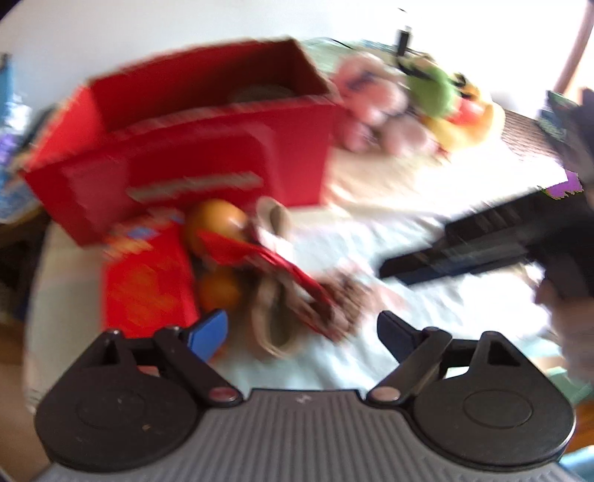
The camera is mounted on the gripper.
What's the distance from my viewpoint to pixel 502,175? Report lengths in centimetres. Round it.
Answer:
It's roughly 36cm from the lens.
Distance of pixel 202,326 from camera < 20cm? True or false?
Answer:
true
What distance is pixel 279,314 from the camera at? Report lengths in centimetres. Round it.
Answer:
21cm.
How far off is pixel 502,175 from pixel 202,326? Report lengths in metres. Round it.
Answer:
The distance is about 0.47m.
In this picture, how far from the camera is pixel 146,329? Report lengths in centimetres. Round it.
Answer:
About 17cm from the camera.
